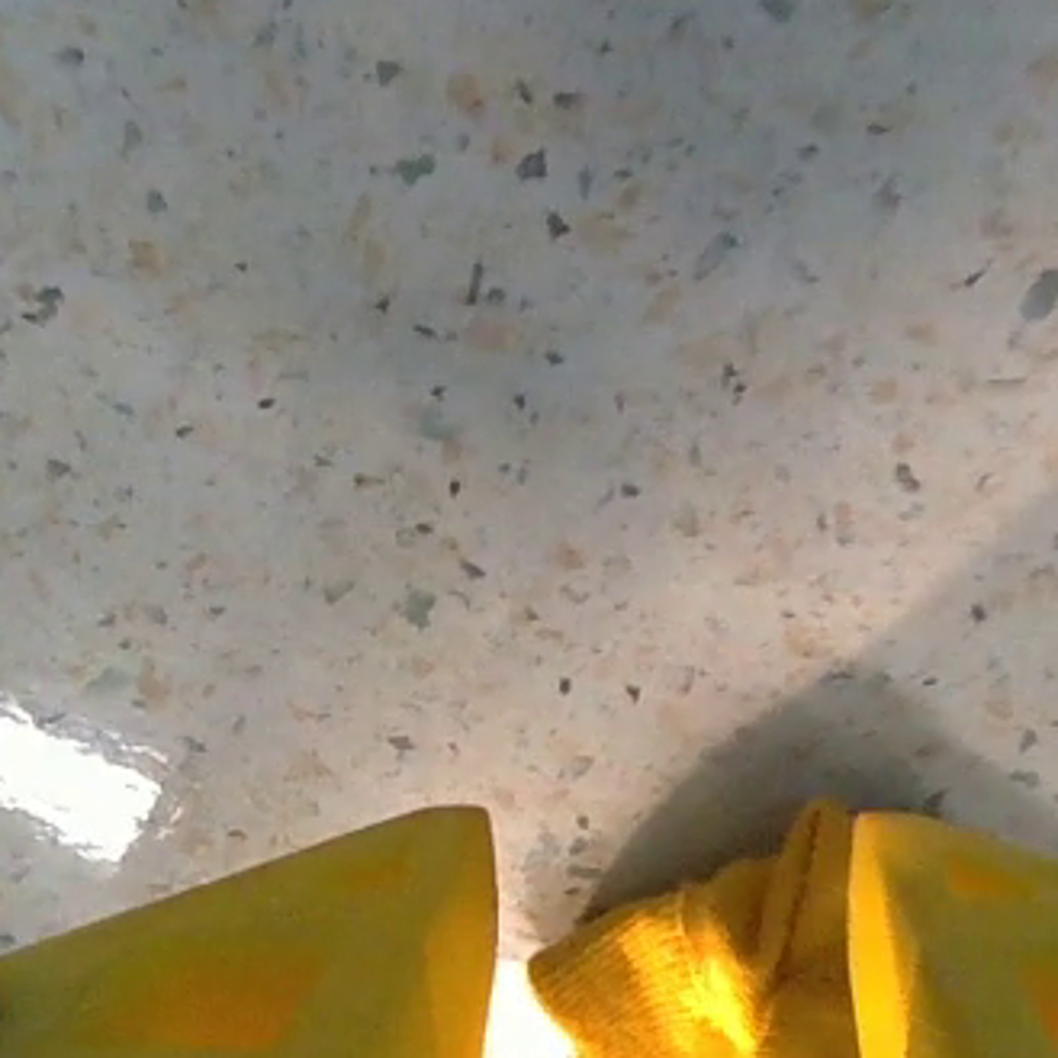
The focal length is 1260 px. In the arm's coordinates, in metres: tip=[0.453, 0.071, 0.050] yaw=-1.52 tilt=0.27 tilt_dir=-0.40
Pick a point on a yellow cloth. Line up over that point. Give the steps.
Yellow cloth: pixel (699, 998)
Going straight down, the gripper lands at: (628, 669)
Offset right in the image ≈ 0.006 m
Offset up in the image ≈ -0.034 m
Image right, in the arm's axes = (cos(yaw), sin(yaw)) = (cos(-1.52), sin(-1.52)) = (0.051, -0.999)
Image up, in the arm's axes = (-sin(yaw), cos(yaw)) = (0.999, 0.051)
Move = offset right × image right + offset up × image up = 0.006 × (0.051, -0.999) + (-0.034) × (0.999, 0.051) = (-0.034, -0.008) m
Goal = tip + move = (0.453, 0.071) + (-0.034, -0.008) = (0.419, 0.063) m
Length of the move = √((-0.034)² + (-0.008)²) = 0.035 m
Already lined up (within 0.02 m)? 0.035 ≥ 0.02, so no
